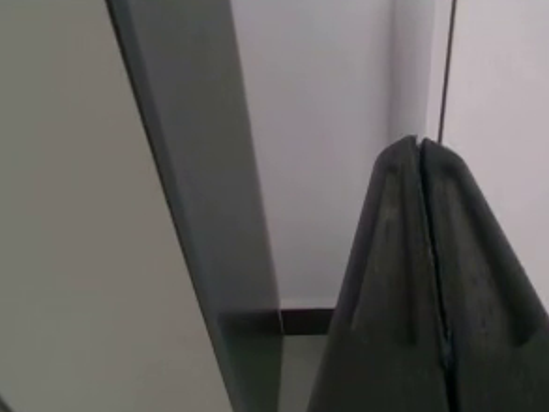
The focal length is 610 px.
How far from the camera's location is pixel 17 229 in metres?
0.407

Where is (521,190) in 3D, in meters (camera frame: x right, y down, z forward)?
(0.146, -0.009, 0.343)

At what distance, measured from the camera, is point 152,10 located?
34.0 cm

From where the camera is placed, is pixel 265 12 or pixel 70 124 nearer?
pixel 70 124

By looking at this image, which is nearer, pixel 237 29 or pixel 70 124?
pixel 70 124

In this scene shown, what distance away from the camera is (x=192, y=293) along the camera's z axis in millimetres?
442

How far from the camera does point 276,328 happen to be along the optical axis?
756mm

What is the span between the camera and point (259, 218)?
65.9cm

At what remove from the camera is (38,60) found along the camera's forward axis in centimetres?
32.2

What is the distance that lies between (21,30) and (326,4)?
0.887 feet

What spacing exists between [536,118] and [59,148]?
0.860 ft

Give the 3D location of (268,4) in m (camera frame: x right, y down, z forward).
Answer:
(-0.003, -0.169, 0.516)

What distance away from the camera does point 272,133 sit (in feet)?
1.990

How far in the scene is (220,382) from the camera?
0.521 m

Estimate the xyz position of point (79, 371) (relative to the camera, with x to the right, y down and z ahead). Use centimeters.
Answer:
(-15.1, 13.2, 51.9)

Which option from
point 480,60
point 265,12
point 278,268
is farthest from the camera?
point 278,268

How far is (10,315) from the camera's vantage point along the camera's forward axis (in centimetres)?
47.1

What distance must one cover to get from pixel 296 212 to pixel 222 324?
0.223 metres

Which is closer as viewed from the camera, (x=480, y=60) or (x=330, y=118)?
(x=480, y=60)

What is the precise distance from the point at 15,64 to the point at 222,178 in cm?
19.4

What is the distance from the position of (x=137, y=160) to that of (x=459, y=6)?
197mm

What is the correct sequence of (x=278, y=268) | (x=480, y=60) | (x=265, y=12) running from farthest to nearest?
1. (x=278, y=268)
2. (x=265, y=12)
3. (x=480, y=60)

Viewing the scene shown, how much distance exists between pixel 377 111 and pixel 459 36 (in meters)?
0.294
